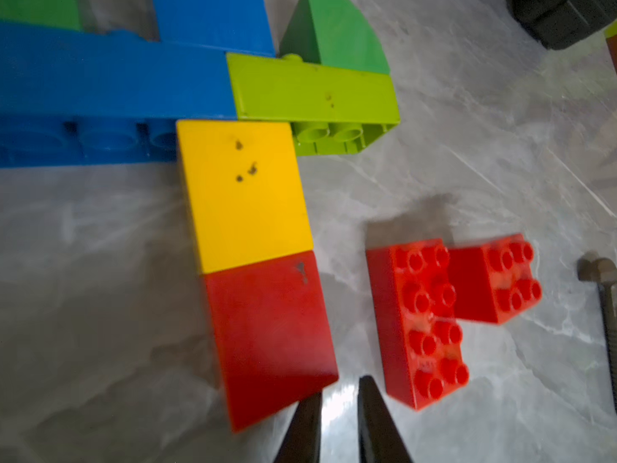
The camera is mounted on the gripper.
Estimate the true distance between the surface at 34,74 and the surface at 552,38.
A: 0.33 m
B: 0.23 m
Answer:
A
Of the surface at 300,288 and the surface at 439,266, which lies nearer to the camera?
A: the surface at 300,288
B: the surface at 439,266
Answer:
A
Measure how far the surface at 151,410 and the surface at 552,430 are from each other.
A: 0.23 m
B: 0.45 m
Answer:
A
Need depth of the surface at 34,74 from the camera.
A: 0.32 m
B: 0.15 m
C: 0.07 m
Answer:
C
